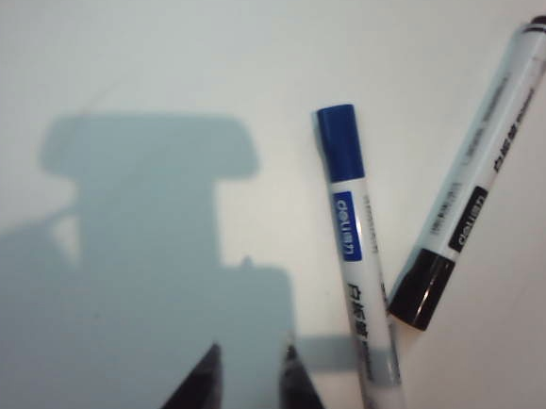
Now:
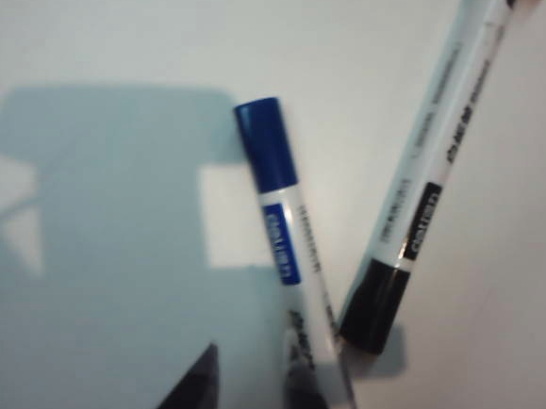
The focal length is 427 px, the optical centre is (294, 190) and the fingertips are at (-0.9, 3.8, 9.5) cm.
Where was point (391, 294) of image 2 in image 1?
[438, 279]
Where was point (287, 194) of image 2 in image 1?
[355, 185]
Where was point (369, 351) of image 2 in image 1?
[414, 327]
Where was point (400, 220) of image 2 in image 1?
[449, 216]
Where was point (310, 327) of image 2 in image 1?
[366, 299]
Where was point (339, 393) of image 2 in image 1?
[386, 360]
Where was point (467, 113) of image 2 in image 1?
[513, 131]
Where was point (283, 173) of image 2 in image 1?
[353, 167]
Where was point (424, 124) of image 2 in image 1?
[475, 138]
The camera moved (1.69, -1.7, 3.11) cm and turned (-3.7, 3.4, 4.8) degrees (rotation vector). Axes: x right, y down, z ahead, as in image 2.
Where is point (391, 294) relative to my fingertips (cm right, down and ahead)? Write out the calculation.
Same point in image 1: (438, 279)
Lens distortion: small
With the camera's turn undone = (438, 279) rotated by (3.7, -3.4, -4.8) degrees = (415, 238)
Shift in y = 238 - 294 = -56 px
Pixels from centre = 238 - 190 = 48 px
Depth = (focal length × move down - pixels from centre × move ahead) / shift = (427 × (-1.7) - 48 × 3.11) / (-56) = (-725.9 - 149.28) / (-56) = -875.18 / (-56) = 15.6 cm
Right of the camera = (x - centre x) × depth / focal length = (391 - 294) × 15.6 / 427 = 3.5 cm
Down from the camera = (y - centre y) × depth / focal length = (294 - 190) × 15.6 / 427 = 3.8 cm
From the fingertips = (right, down, depth) - fingertips = (3.5, 3.8, 15.6) - (-0.9, 3.8, 9.5) = (4.4, 0.0, 6.1) cm
Between the fingers? no
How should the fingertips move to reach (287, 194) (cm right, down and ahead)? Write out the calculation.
Same point in image 1: (355, 185)
Lens distortion: small
With the camera's turn undone = (355, 185) rotated by (3.7, -3.4, -4.8) degrees = (328, 153)
Shift in x = 328 - 287 = 41 px
Pixels from centre = 328 - 294 = 34 px
Depth = (focal length × move right - pixels from centre × move ahead) / shift = (427 × 1.69 - 34 × 3.11) / 41 = (721.63 - 105.74) / 41 = 615.89 / 41 = 15.0 cm
Right of the camera = (x - centre x) × depth / focal length = (287 - 294) × 15.0 / 427 = -0.2 cm
Down from the camera = (y - centre y) × depth / focal length = (194 - 190) × 15.0 / 427 = 0.1 cm
From the fingertips = (right, down, depth) - fingertips = (-0.2, 0.1, 15.0) - (-0.9, 3.8, 9.5) = (0.7, -3.7, 5.5) cm
Between the fingers? no
